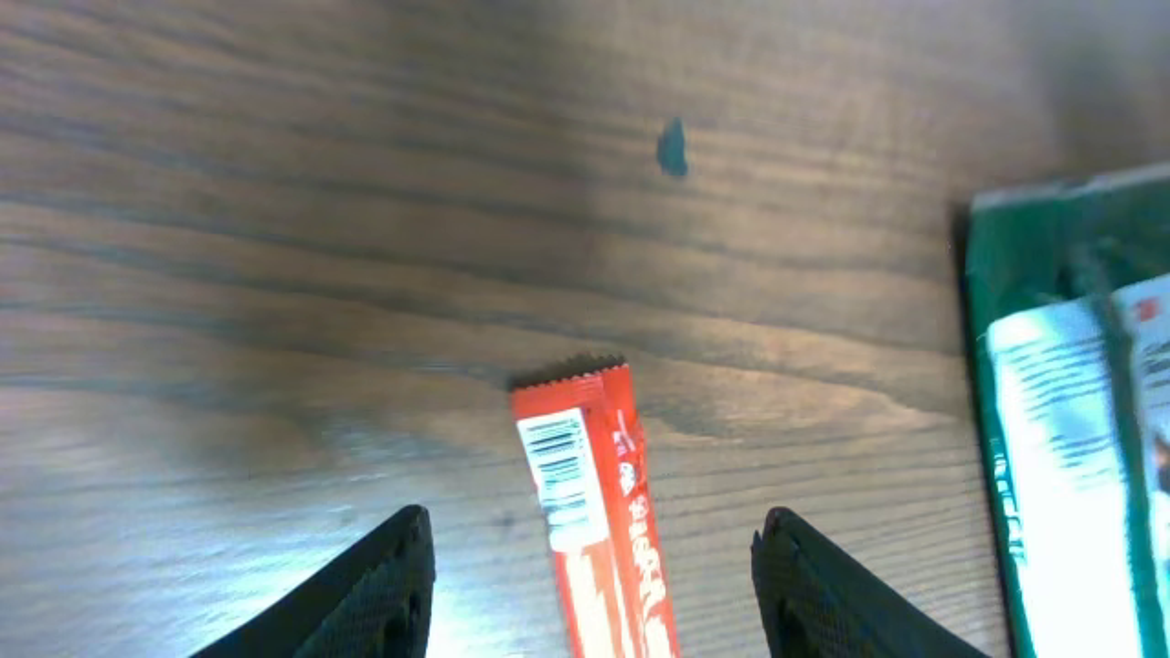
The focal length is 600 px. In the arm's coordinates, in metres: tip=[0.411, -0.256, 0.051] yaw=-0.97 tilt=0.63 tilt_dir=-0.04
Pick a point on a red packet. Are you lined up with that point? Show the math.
Red packet: at (582, 437)
Going straight down, the gripper lands at: (492, 469)
Offset right in the picture ≈ 0.022 m
Offset up in the picture ≈ 0.008 m
Picture right, in the arm's axes = (cos(yaw), sin(yaw)) = (cos(-0.97), sin(-0.97)) = (0.565, -0.825)
Picture up, in the arm's axes = (-sin(yaw), cos(yaw)) = (0.825, 0.565)
Move = offset right × picture right + offset up × picture up = 0.022 × (0.565, -0.825) + 0.008 × (0.825, 0.565) = (0.019, -0.014) m
New position = tip + move = (0.411, -0.256) + (0.019, -0.014) = (0.430, -0.270) m
Distance to move = √(0.019² + (-0.014)²) = 0.024 m
Lined up (within 0.02 m)? 0.024 ≥ 0.02, so no
